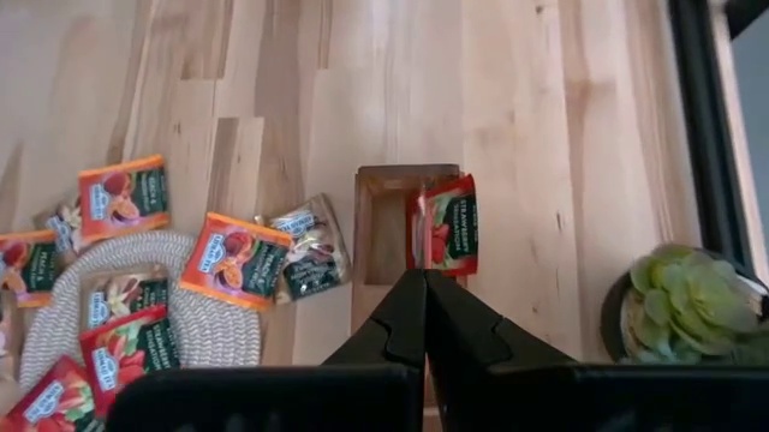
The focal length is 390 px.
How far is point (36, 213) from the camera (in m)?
0.35
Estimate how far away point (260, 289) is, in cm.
30.7
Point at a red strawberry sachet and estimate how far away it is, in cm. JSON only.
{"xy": [129, 347], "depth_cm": 29.9}
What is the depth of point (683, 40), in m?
0.33
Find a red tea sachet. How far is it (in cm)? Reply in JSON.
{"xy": [441, 209], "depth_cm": 27.2}
